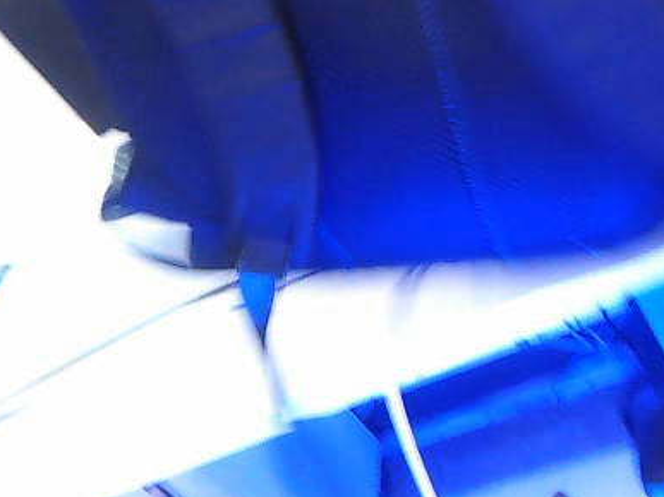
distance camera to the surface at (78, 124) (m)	1.229
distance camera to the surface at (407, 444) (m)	0.602
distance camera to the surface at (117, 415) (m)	0.807
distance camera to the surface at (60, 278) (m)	1.061
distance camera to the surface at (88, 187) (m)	1.243
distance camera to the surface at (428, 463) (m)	1.560
